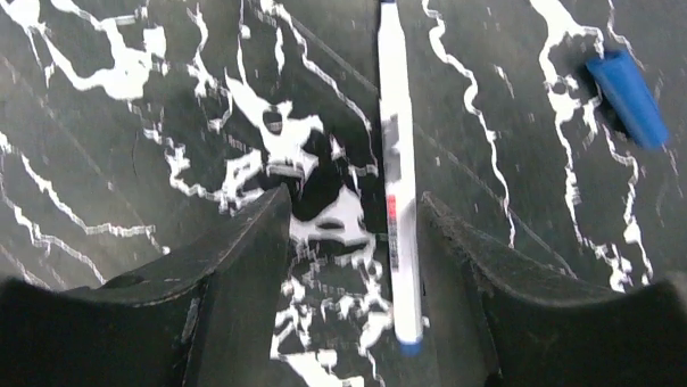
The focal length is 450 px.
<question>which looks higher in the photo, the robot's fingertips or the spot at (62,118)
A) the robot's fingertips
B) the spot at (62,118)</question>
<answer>B</answer>
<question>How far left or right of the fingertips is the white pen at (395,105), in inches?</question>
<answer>0.6 in to the right.</answer>
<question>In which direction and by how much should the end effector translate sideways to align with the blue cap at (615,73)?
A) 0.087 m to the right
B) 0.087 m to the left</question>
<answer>A</answer>
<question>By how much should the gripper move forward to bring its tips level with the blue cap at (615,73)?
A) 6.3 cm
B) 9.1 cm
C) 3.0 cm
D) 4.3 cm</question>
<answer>C</answer>
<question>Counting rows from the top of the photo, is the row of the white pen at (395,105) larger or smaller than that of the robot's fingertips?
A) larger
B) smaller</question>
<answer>B</answer>
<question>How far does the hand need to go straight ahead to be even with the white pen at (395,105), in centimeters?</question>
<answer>1.9 cm.</answer>
